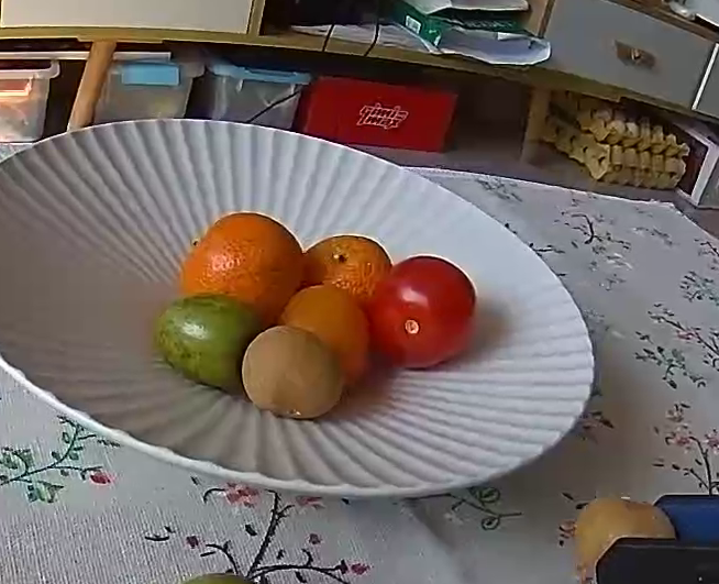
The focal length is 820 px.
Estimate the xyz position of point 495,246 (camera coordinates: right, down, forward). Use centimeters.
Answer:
(5.3, -1.9, 31.9)

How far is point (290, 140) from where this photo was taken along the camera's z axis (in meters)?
0.35

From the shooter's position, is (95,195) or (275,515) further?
(95,195)

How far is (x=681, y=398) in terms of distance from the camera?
1.150ft

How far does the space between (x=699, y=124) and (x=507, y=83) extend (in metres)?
0.52

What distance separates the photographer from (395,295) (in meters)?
0.26

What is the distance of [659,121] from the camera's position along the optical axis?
174.6 cm

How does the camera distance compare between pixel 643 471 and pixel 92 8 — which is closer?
pixel 643 471

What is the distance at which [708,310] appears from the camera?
0.46m

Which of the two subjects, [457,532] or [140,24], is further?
[140,24]

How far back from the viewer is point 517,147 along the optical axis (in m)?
1.64

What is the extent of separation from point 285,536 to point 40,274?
0.367 ft

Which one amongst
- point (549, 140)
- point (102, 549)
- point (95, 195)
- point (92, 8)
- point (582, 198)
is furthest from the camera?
point (549, 140)

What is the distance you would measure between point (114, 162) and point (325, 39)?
1.00 m

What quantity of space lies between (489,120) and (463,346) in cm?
147.1

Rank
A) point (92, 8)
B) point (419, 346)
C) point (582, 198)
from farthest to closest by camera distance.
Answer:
point (92, 8)
point (582, 198)
point (419, 346)

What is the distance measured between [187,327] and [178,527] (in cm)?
6.0

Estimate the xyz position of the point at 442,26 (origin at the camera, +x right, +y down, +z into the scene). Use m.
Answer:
(0.148, -0.439, 1.306)

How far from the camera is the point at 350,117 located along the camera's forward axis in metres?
1.39

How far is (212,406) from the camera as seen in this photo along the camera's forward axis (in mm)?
226

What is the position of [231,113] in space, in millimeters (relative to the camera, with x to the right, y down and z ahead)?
(-196, -291, 1294)

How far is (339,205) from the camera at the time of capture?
1.100 ft

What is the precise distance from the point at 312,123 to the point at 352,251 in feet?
3.67
